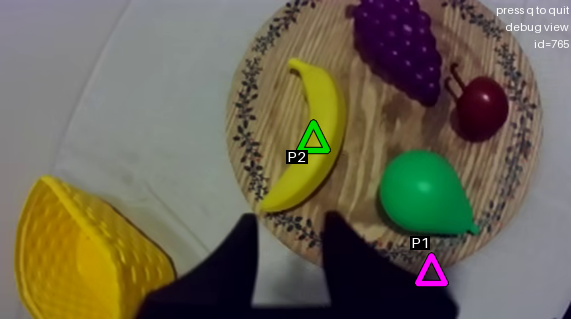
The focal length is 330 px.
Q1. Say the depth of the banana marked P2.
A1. ~29.6 cm

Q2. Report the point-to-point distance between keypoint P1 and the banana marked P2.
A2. ~16.4 cm

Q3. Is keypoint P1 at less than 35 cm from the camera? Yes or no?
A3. yes

